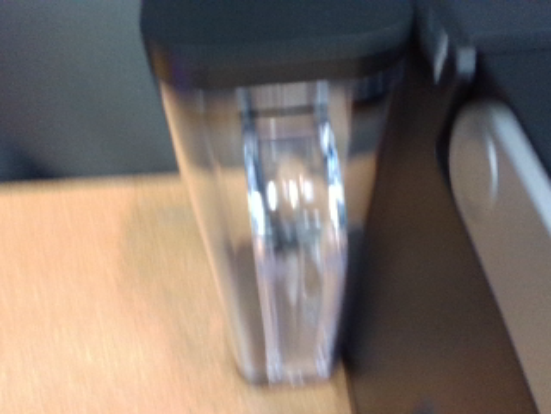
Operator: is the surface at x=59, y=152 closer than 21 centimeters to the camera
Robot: no
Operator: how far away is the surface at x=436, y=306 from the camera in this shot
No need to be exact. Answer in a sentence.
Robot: Its depth is about 17 centimeters.
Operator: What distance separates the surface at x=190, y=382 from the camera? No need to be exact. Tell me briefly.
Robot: Maybe 39 centimeters.
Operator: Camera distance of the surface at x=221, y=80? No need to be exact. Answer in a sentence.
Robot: It's about 14 centimeters away.
